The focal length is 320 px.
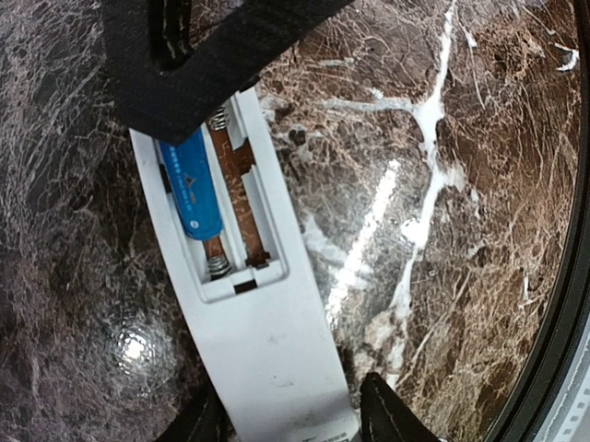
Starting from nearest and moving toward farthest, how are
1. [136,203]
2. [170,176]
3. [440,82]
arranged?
[170,176] < [136,203] < [440,82]

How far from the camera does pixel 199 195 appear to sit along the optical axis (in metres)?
0.072

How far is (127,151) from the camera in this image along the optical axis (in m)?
0.092

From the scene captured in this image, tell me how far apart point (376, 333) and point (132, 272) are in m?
0.086

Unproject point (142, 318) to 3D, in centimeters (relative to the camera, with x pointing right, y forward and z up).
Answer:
(-4.7, 9.2, -3.1)

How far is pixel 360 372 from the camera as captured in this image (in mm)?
104

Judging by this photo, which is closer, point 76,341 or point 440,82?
point 76,341

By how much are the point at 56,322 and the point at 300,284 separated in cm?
8.6

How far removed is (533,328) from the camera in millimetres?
121

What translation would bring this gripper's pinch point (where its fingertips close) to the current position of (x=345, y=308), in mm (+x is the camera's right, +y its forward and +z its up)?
(17, 11, 25)

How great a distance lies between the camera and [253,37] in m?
0.041

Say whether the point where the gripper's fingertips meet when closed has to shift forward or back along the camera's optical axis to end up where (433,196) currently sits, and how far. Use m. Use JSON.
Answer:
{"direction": "forward", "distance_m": 0.018}

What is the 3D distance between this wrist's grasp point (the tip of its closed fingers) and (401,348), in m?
0.044

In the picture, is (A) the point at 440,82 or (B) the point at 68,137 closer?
(B) the point at 68,137

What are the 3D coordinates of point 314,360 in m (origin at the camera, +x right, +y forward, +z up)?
(0.007, 0.079, -0.037)

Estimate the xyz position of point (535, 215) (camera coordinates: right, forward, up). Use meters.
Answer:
(0.121, 0.122, 0.003)

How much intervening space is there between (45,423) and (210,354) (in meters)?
0.089

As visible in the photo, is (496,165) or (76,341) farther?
(496,165)

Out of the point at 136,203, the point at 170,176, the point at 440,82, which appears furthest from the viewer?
the point at 440,82

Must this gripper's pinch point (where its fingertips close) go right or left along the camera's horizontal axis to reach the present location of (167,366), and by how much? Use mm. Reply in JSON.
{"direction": "left", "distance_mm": 42}

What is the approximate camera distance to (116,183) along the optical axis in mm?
91

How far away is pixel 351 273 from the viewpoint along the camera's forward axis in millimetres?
104

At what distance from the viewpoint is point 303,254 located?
7.9cm

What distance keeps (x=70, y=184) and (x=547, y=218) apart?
0.209m

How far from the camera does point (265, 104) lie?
100mm

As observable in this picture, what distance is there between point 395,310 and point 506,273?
6.1 cm
